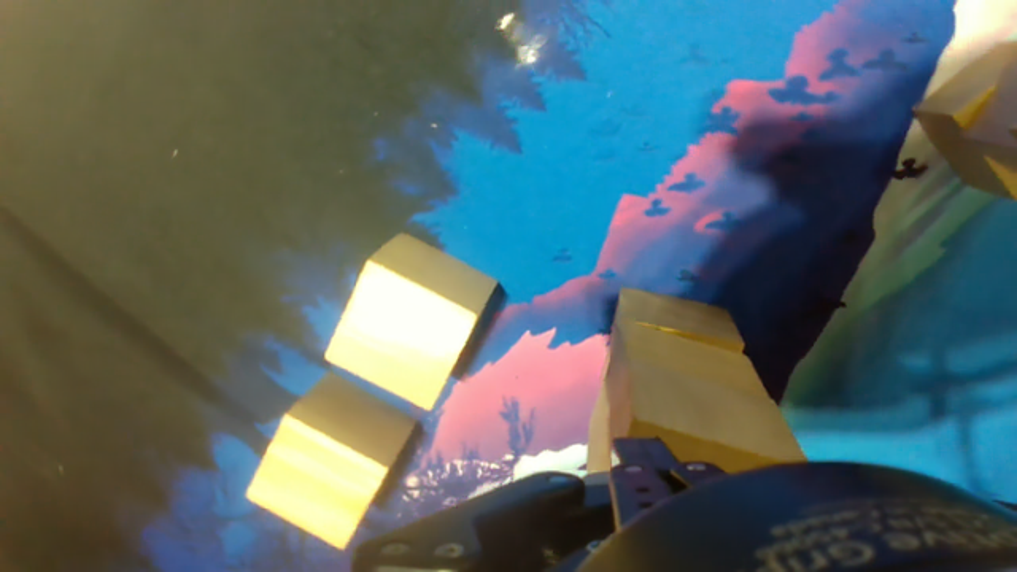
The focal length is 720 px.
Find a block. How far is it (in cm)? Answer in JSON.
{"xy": [418, 302], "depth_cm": 34.6}
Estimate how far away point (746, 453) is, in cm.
22.3
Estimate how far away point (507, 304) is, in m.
0.402
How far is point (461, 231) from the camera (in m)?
0.393
